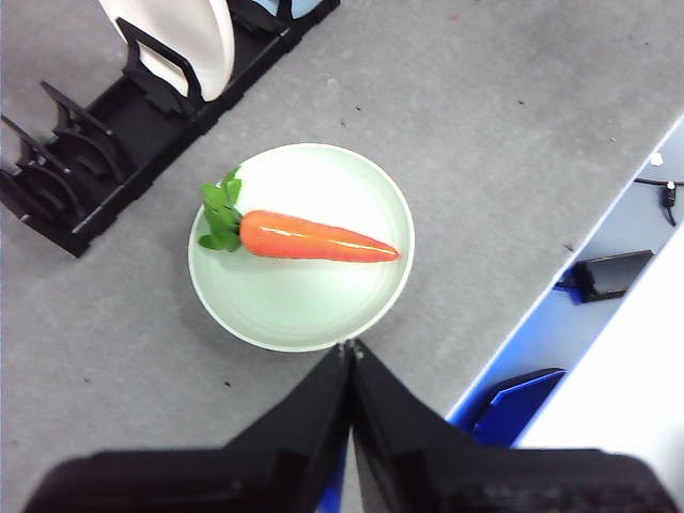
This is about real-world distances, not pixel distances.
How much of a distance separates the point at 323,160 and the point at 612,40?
0.345 m

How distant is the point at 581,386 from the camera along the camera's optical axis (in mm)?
390

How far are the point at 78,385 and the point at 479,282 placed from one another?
0.360 meters

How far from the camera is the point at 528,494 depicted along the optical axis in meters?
0.052

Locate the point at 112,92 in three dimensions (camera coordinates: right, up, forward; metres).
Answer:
(-0.256, 0.178, 0.527)

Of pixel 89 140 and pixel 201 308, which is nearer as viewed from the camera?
pixel 201 308

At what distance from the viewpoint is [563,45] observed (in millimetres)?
525

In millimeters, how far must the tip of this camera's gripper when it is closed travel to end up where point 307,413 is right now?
44

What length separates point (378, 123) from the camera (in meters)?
0.502

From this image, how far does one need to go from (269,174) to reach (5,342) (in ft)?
0.929

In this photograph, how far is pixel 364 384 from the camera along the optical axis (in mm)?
101

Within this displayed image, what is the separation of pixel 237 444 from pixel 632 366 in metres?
0.402

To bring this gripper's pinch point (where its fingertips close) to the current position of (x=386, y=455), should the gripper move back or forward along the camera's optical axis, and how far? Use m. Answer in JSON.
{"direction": "back", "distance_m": 0.056}

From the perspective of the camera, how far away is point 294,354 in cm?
41.8

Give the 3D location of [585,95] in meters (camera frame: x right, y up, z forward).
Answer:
(0.240, 0.165, 0.499)

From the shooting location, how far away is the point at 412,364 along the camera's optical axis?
0.407m

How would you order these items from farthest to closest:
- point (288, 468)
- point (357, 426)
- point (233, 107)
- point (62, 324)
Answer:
point (233, 107) → point (62, 324) → point (357, 426) → point (288, 468)

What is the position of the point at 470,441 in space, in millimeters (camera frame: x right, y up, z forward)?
(19, -30, 79)

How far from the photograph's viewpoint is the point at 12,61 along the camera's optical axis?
1.905 ft

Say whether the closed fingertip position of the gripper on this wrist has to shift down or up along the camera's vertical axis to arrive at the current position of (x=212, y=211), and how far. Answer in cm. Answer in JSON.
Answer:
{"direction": "up", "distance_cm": 6.7}

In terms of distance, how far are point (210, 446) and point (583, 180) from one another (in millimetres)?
409

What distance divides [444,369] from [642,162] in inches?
10.99

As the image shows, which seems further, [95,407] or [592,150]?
[592,150]

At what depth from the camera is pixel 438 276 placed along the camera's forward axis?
43.5cm

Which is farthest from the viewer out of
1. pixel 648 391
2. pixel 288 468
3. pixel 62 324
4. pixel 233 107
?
pixel 233 107

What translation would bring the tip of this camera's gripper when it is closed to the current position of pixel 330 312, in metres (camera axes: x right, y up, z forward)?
(-0.017, -0.021, 0.289)

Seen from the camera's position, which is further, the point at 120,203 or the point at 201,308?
the point at 120,203
